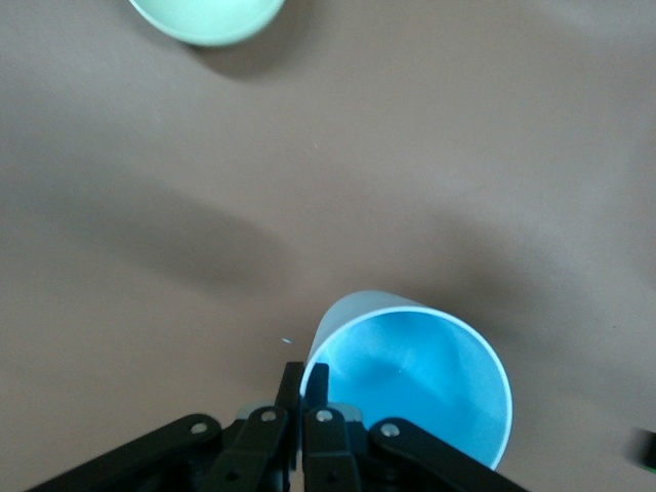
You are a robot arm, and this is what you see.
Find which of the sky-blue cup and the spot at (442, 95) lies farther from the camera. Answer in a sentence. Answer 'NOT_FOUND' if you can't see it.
Of the sky-blue cup and the spot at (442, 95), the more remote from the camera is the spot at (442, 95).
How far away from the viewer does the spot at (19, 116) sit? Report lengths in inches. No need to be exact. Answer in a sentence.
From where the picture was taken, the spot at (19, 116) is about 14 inches away.
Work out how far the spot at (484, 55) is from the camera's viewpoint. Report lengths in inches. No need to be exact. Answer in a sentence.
The camera is separated from the spot at (484, 55) by 14 inches.
